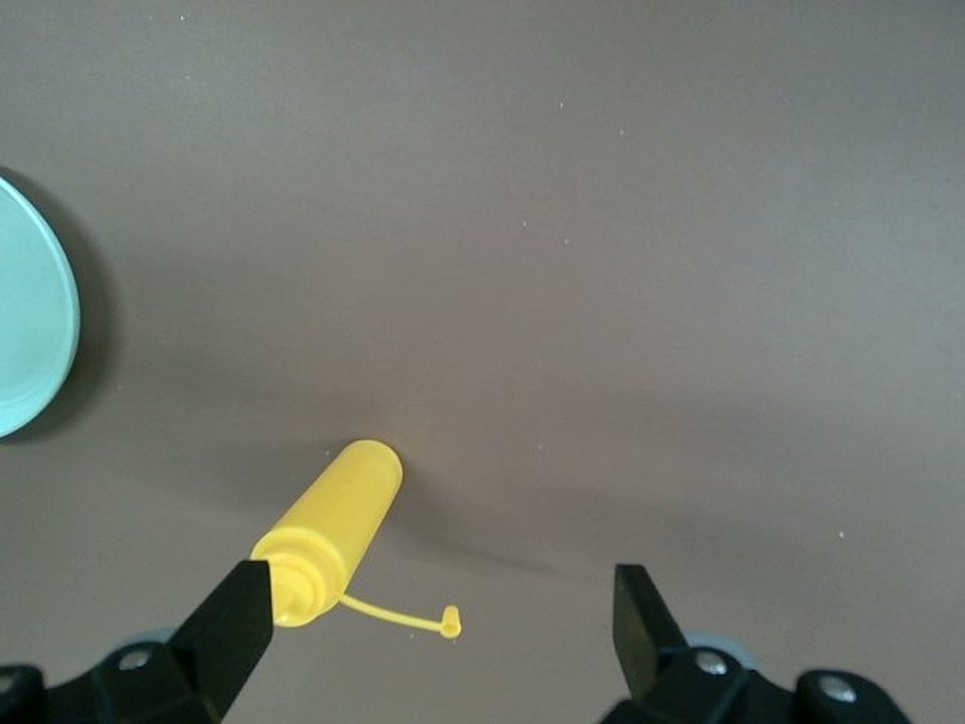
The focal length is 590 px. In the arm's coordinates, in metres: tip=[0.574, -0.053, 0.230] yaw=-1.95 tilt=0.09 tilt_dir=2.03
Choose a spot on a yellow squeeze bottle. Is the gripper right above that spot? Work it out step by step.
Yellow squeeze bottle: at (312, 549)
Going straight down, the gripper lands at: (486, 391)
Gap right in the picture ≈ -0.074 m
Gap up in the picture ≈ -0.044 m
Picture right, in the arm's axes = (cos(yaw), sin(yaw)) = (cos(-1.95), sin(-1.95)) = (-0.370, -0.929)
Picture up, in the arm's axes = (-sin(yaw), cos(yaw)) = (0.929, -0.370)
Move = gap right × picture right + gap up × picture up = -0.074 × (-0.370, -0.929) + (-0.044) × (0.929, -0.370) = (-0.013, 0.085) m
Target = tip + move = (0.574, -0.053) + (-0.013, 0.085) = (0.561, 0.032) m
Length of the move = √((-0.013)² + 0.085²) = 0.086 m
Lined up (within 0.02 m)? 0.086 ≥ 0.02, so no
